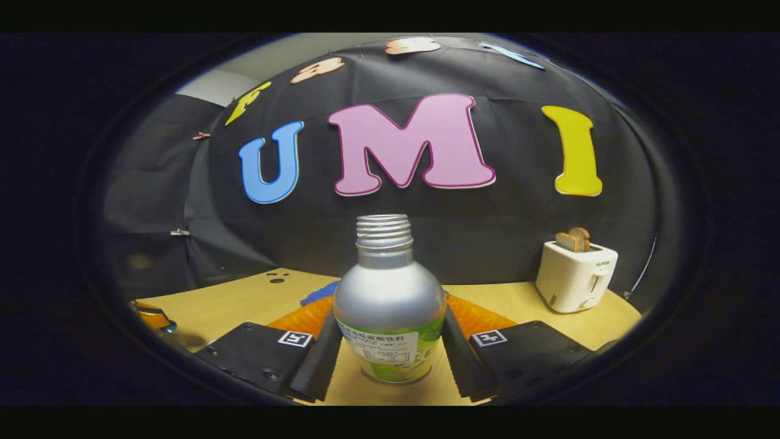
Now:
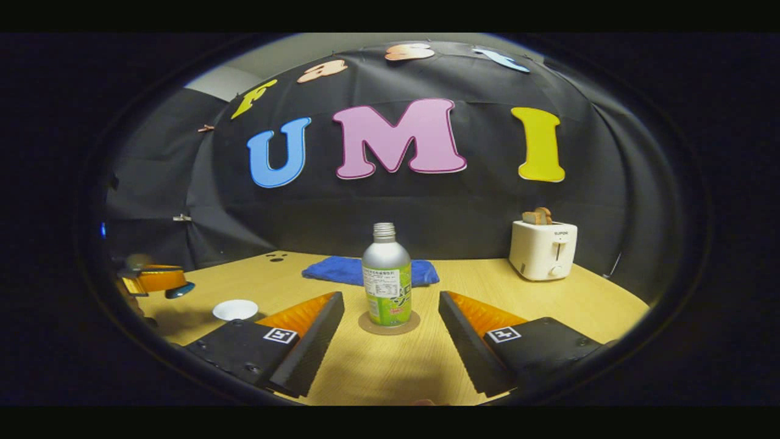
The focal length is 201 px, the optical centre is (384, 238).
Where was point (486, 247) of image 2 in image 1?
[511, 271]
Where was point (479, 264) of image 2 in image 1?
[502, 291]
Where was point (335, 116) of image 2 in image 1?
[331, 118]
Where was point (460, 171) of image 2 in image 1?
[488, 185]
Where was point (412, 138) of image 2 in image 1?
[426, 143]
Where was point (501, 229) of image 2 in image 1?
[530, 251]
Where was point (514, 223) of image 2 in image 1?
[546, 245]
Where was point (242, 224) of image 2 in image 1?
[239, 241]
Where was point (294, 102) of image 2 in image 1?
[286, 105]
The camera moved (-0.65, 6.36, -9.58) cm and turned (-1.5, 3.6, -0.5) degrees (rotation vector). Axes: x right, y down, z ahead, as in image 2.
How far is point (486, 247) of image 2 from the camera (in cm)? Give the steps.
Match in image 1: (511, 271)
Lens distortion: too large to triangulate
Estimated depth ≈ 54.9 cm
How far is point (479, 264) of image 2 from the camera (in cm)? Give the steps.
Match in image 1: (502, 291)
Lens distortion: too large to triangulate
Estimated depth ≈ 53.9 cm
